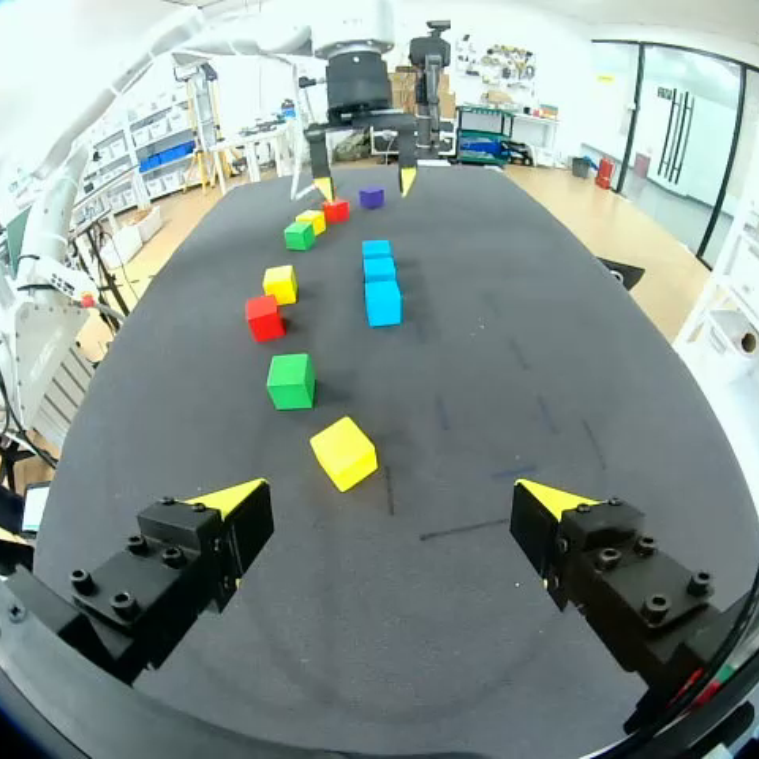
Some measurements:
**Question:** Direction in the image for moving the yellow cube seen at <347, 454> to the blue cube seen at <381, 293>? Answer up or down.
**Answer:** up

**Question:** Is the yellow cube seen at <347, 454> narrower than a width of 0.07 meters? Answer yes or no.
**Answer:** yes

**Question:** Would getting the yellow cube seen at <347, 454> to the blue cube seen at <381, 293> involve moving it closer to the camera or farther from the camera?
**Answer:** farther

